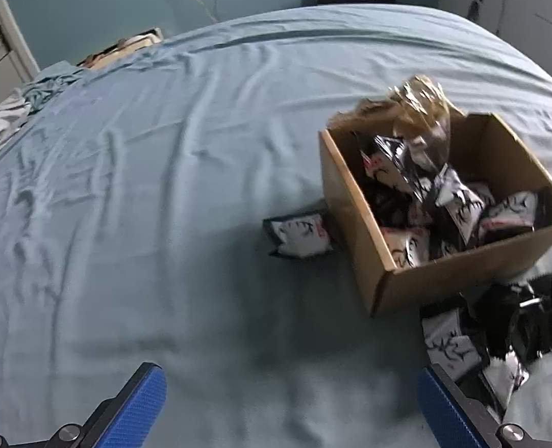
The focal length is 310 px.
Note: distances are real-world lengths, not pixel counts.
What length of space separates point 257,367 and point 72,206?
336 mm

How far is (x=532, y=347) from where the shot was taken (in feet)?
0.56

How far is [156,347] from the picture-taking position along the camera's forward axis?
22.9 cm

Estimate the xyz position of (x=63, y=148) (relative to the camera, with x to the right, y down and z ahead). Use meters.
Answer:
(-0.403, -0.161, 0.492)

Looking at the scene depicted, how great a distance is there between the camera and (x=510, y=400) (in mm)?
162

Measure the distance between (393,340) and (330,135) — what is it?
162 millimetres

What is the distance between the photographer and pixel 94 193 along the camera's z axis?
370 mm

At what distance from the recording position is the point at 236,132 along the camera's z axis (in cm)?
38.9

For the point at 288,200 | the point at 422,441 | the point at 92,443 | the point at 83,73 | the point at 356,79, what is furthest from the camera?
the point at 83,73

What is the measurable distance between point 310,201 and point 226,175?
101mm

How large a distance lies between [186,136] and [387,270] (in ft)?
1.10

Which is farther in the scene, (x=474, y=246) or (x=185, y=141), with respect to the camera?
(x=185, y=141)

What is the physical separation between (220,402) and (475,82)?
577 millimetres

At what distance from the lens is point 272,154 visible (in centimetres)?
35.0

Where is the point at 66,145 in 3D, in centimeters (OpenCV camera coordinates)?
(-40.0, -16.7, 49.6)

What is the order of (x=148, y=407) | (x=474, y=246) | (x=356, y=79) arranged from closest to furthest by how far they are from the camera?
(x=148, y=407)
(x=474, y=246)
(x=356, y=79)

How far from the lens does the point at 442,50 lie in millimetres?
503

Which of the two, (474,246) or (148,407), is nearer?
(148,407)

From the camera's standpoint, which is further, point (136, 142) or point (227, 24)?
point (227, 24)

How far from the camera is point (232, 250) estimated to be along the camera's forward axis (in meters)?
0.28

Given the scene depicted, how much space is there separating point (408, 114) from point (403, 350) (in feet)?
0.61

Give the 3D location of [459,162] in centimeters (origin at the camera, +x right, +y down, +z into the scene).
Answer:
(18.3, -6.9, 27.7)

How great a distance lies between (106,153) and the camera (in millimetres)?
428
